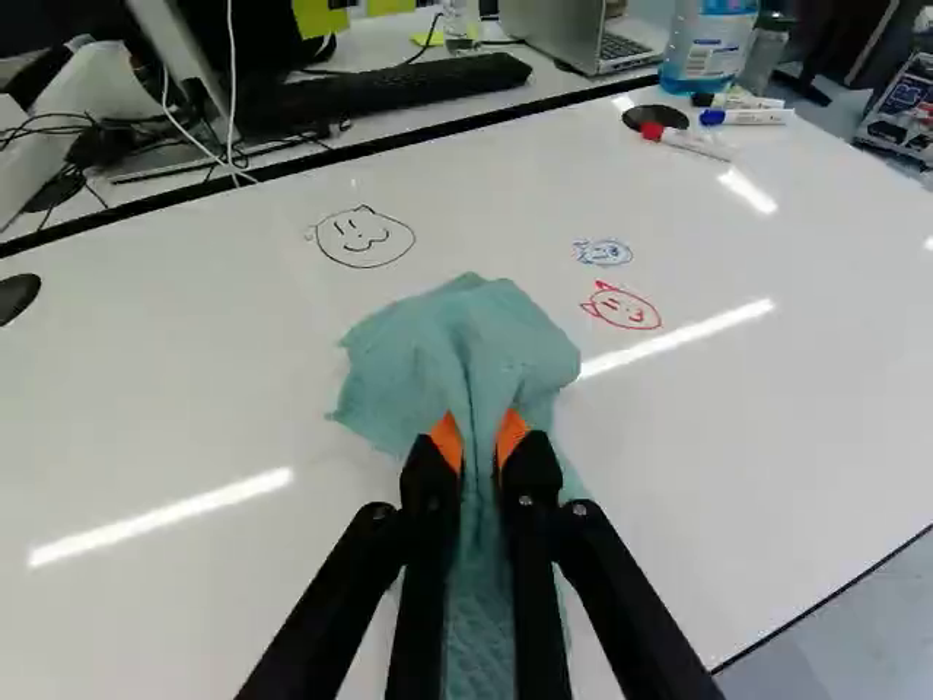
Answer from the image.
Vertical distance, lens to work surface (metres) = 0.24
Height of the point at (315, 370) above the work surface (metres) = 0.00
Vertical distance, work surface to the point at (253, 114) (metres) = 0.04
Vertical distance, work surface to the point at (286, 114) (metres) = 0.03
